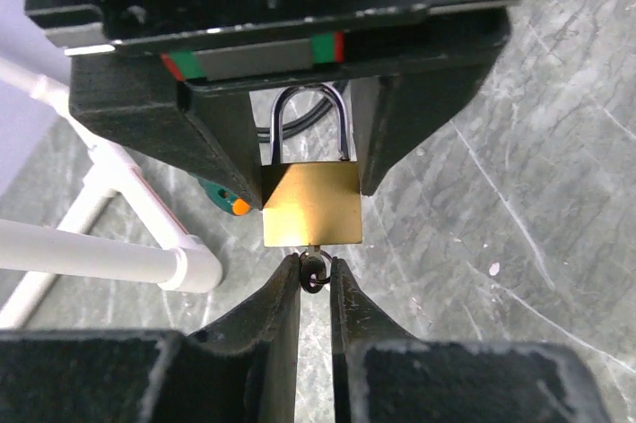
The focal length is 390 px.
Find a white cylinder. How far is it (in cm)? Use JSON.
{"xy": [2, 244], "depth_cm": 19.2}
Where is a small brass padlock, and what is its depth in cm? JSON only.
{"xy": [311, 190], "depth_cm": 14.0}
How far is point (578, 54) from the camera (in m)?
0.242
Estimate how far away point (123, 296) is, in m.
0.382
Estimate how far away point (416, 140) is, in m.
0.102
